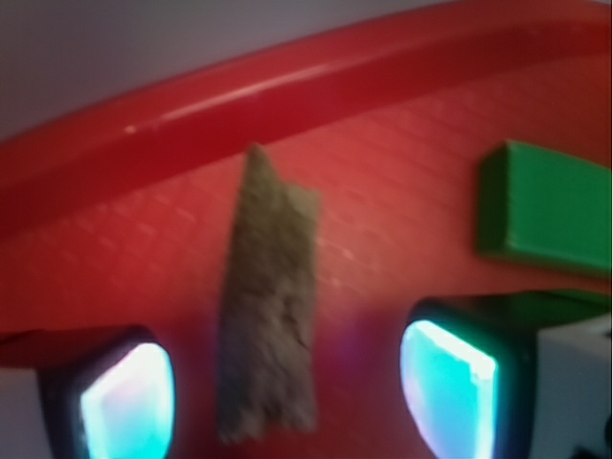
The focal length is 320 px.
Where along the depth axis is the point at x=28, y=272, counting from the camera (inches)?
About 3.2 in.
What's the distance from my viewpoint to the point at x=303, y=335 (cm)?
Depth: 6.9 cm.
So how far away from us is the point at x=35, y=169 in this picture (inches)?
The camera is 3.0 in from the point at x=35, y=169.
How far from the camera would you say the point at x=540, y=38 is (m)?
Roughly 0.093 m.
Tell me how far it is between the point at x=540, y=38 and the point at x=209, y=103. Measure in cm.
roughly 10.8 cm
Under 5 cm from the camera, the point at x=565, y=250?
no
